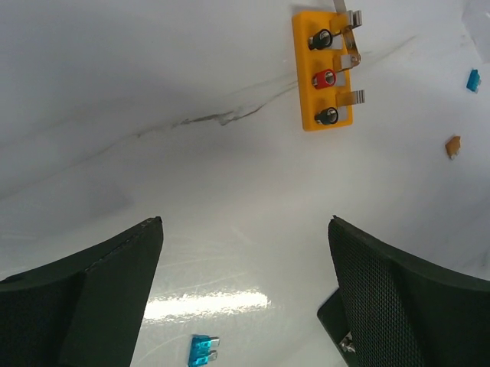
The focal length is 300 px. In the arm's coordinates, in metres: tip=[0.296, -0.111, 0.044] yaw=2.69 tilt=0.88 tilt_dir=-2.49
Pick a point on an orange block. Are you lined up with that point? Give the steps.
Orange block: pixel (315, 99)
Going straight down, the gripper lands at: (205, 207)
Gap right in the picture: about 0.076 m
Gap up in the picture: about 0.068 m
Picture right, in the arm's axes = (cos(yaw), sin(yaw)) = (cos(2.69), sin(2.69)) = (-0.900, 0.436)
Picture up, in the arm's axes = (-sin(yaw), cos(yaw)) = (-0.436, -0.900)
Move = gap right * picture right + gap up * picture up = 0.076 * (-0.900, 0.436) + 0.068 * (-0.436, -0.900) = (-0.098, -0.028) m
Goal = tip + move = (0.296, -0.111) + (-0.098, -0.028) = (0.198, -0.139) m
Distance to move = sqrt((-0.098)^2 + (-0.028)^2) = 0.102 m
Lined up (within 0.02 m)? 0.102 >= 0.02, so no
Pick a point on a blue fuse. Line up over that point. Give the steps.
Blue fuse: pixel (473, 82)
Going straight down, the gripper lands at: (205, 207)
Gap right in the picture: about 0.284 m
Gap up in the picture: about 0.100 m
Picture right, in the arm's axes = (cos(yaw), sin(yaw)) = (cos(2.69), sin(2.69)) = (-0.900, 0.436)
Picture up, in the arm's axes = (-sin(yaw), cos(yaw)) = (-0.436, -0.900)
Move = gap right * picture right + gap up * picture up = 0.284 * (-0.900, 0.436) + 0.100 * (-0.436, -0.900) = (-0.299, 0.034) m
Goal = tip + move = (0.296, -0.111) + (-0.299, 0.034) = (-0.003, -0.077) m
Distance to move = sqrt((-0.299)^2 + 0.034^2) = 0.301 m
Lined up already (within 0.02 m)? 0.301 >= 0.02, so no
